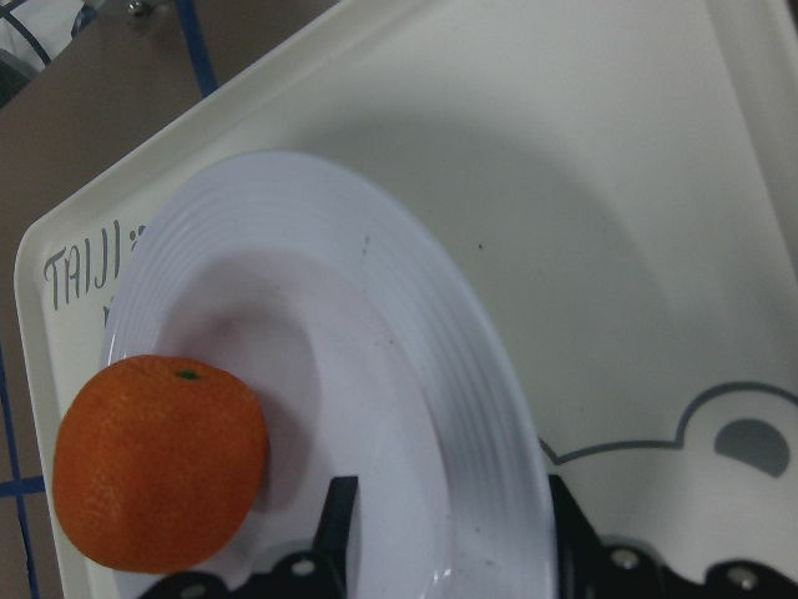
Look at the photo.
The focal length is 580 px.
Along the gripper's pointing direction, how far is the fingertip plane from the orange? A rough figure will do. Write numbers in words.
two inches
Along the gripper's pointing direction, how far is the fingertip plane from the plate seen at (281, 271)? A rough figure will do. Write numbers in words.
three inches
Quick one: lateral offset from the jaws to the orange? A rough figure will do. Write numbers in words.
left: four inches
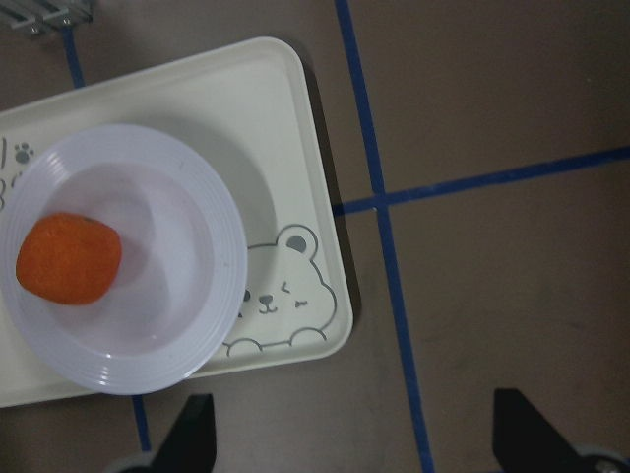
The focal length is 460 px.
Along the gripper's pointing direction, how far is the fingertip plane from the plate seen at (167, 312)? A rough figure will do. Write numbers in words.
nine inches
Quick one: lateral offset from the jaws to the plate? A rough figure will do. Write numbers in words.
left: six inches
